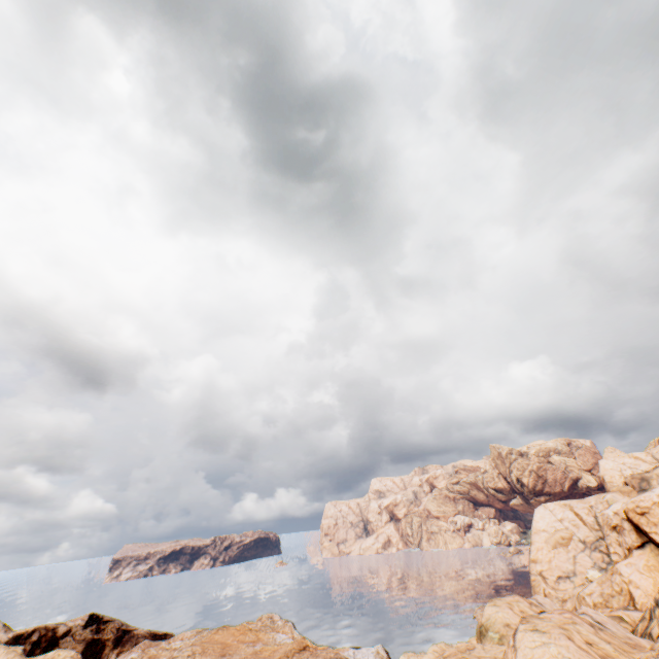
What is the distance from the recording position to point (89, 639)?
2445 inches

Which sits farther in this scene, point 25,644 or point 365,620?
point 365,620

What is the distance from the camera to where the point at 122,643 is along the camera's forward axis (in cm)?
6588

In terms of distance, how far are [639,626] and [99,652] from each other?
86.2 metres

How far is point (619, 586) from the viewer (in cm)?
5781

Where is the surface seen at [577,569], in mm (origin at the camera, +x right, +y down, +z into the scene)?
(54300, 52720, 72250)

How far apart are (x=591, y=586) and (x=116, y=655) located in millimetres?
91498

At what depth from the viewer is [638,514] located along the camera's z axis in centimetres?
6147

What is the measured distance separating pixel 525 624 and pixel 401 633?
174ft

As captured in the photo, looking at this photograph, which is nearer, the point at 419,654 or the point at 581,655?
the point at 581,655

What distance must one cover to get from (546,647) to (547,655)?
728 millimetres

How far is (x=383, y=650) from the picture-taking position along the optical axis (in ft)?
96.4

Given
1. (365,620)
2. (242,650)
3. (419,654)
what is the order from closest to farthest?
(242,650) < (419,654) < (365,620)

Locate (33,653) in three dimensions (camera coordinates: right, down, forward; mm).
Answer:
(-50397, 55130, 56094)

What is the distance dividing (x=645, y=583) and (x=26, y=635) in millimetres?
105846

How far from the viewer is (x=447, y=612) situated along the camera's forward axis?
76.1 m

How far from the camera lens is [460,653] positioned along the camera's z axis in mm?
36781

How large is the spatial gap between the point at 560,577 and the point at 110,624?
9667 centimetres

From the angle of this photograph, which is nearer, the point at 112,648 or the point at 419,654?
the point at 419,654

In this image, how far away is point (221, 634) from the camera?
38125 millimetres

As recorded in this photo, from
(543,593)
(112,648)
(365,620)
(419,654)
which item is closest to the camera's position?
(419,654)

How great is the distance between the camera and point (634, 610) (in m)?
43.2

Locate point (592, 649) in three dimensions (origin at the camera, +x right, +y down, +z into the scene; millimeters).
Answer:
(19512, 23712, 24438)
